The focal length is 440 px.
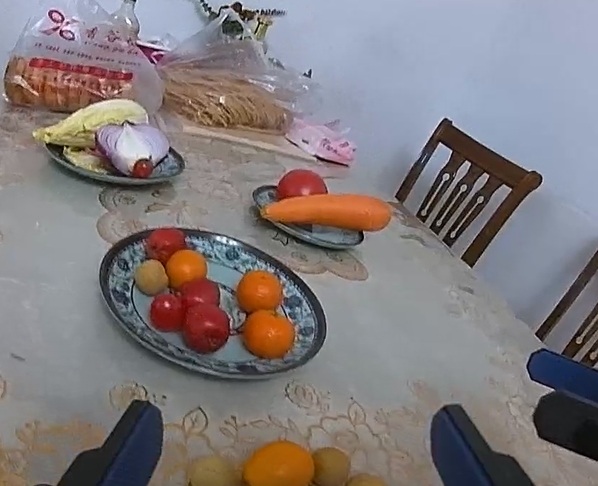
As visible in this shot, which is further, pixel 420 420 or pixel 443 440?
pixel 420 420

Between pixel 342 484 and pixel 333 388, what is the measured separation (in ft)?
0.27

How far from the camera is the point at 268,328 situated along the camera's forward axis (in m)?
0.29

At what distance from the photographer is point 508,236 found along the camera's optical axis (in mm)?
1375

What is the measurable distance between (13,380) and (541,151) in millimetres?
1521

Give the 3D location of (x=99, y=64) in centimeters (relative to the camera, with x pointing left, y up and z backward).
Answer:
(30.8, 28.7, -60.0)

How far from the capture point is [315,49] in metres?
1.36

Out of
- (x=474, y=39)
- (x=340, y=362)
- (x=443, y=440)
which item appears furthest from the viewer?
(x=474, y=39)

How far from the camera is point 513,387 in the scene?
0.40 meters

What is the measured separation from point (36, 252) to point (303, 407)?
235mm

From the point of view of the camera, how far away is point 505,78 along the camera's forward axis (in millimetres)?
1447

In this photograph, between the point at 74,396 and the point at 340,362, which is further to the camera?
the point at 340,362

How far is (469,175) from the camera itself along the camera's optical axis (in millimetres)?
1303

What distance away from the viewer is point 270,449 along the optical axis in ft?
0.67

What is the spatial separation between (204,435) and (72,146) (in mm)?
365

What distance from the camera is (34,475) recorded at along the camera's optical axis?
0.16 meters

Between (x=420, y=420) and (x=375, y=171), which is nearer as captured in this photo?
(x=420, y=420)

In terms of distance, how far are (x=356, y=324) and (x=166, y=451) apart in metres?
0.23

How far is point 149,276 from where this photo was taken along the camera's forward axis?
0.30 m

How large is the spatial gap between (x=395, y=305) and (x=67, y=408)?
347 mm

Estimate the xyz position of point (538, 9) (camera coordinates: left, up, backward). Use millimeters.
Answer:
(-893, 907, -1310)

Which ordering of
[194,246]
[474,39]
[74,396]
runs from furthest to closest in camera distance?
1. [474,39]
2. [194,246]
3. [74,396]

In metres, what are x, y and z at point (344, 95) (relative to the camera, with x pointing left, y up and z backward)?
(-0.162, 0.528, -1.498)
